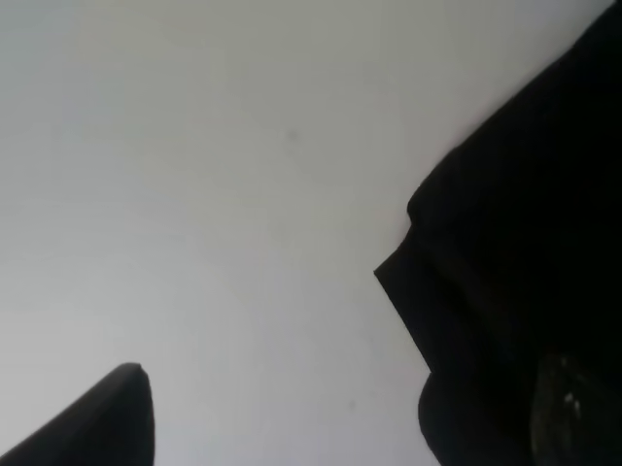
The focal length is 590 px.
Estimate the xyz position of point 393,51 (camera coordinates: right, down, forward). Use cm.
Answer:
(3.1, -7.5, 24.0)

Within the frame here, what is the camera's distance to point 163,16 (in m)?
0.248

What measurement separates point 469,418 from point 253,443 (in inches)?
4.21

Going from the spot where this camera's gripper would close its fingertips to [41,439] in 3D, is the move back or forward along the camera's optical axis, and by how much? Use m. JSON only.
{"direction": "back", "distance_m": 0.033}

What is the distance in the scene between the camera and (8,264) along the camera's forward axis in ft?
0.952

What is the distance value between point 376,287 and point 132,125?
13.0 cm

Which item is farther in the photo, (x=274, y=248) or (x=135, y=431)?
(x=274, y=248)

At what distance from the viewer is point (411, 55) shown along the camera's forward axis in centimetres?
23.9

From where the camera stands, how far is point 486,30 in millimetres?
234

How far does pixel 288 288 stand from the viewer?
0.272 metres

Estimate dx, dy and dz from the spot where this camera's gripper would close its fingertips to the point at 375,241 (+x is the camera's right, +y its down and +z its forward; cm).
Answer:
(2.3, -2.8, 13.6)

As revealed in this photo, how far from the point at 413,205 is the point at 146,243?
0.411 feet

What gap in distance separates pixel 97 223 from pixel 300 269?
9.8 centimetres

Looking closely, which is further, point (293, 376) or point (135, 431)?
point (293, 376)

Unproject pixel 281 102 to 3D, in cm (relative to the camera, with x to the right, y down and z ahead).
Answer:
(-1.5, -5.7, 25.0)

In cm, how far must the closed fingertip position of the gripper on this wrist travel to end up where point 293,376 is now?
16.3

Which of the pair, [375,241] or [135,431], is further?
[375,241]

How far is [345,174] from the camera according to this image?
254 millimetres

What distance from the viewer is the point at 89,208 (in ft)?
0.909

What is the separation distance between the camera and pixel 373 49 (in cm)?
24.0

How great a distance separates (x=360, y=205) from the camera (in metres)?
0.257

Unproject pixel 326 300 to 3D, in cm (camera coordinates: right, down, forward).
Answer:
(0.4, 2.9, 27.0)

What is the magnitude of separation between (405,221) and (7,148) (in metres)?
0.186

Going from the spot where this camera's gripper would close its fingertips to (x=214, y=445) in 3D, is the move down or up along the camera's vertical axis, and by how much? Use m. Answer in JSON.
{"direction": "down", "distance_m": 0.075}

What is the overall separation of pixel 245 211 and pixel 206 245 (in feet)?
0.083
